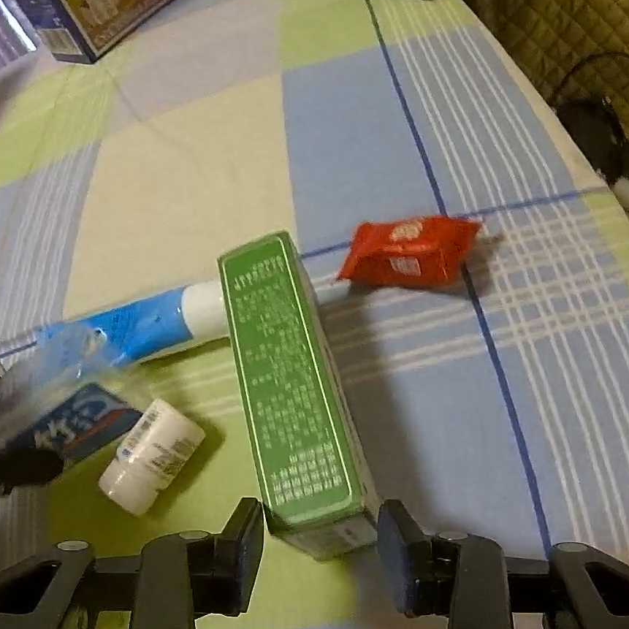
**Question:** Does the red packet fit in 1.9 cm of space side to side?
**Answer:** no

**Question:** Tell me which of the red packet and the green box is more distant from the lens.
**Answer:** red packet

